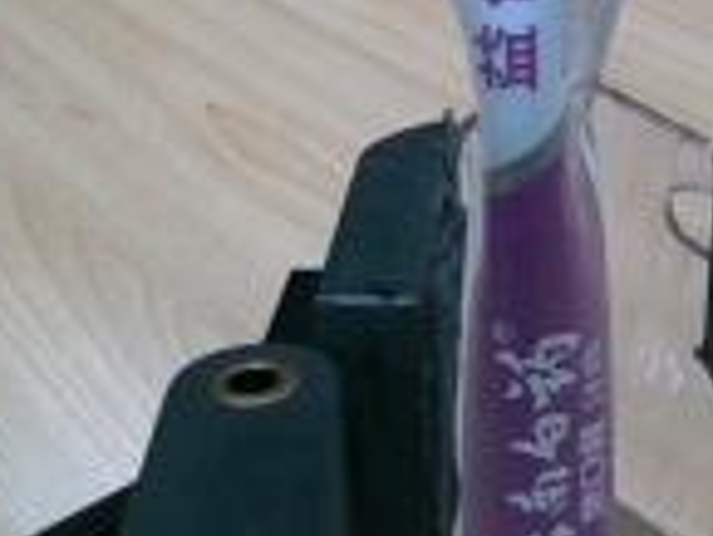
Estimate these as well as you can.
<question>Compared with the tube, is the surface at x=46, y=341 farther from the camera? (Y/N)</question>
<answer>Y</answer>
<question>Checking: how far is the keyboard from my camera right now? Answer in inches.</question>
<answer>not in the image</answer>
